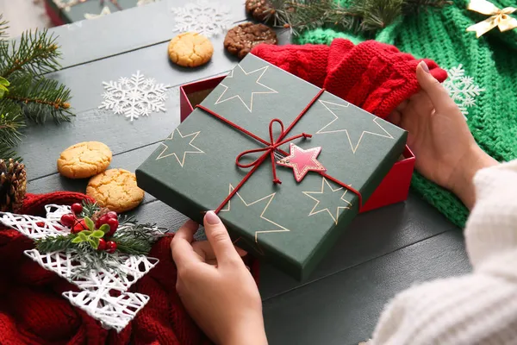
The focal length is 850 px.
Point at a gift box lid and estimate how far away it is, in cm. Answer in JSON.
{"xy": [260, 199], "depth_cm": 89.7}
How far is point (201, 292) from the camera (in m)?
0.872
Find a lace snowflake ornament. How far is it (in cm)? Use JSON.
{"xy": [134, 96], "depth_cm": 110.8}
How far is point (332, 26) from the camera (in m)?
1.175
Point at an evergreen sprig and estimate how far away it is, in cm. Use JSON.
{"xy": [90, 253], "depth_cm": 87.4}
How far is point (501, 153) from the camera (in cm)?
103.1
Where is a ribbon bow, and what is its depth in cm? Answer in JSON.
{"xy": [270, 148], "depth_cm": 92.5}
